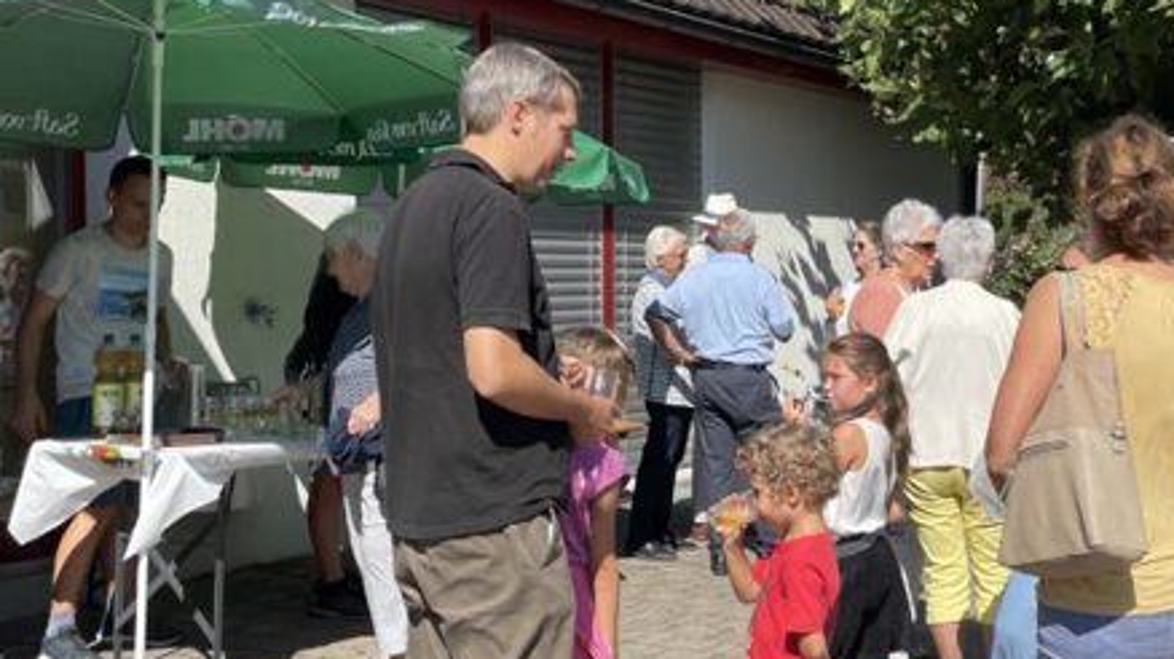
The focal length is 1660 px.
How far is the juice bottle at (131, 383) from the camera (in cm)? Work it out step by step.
Edges: (133, 345), (131, 432)
True span ≈ 32.7 cm
Span in the image = sqrt((133 - 131)^2 + (432 - 345)^2) = 87 px
Distance from the camera = focal length * true span / span in the image = 1660 * 32.7 / 87 = 623.9 cm
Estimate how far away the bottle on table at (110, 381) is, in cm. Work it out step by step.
Edges: (110, 340), (110, 433)
True span ≈ 35.0 cm
Span in the image = 433 - 340 = 93 px
Distance from the camera = focal length * true span / span in the image = 1660 * 35.0 / 93 = 624.7 cm
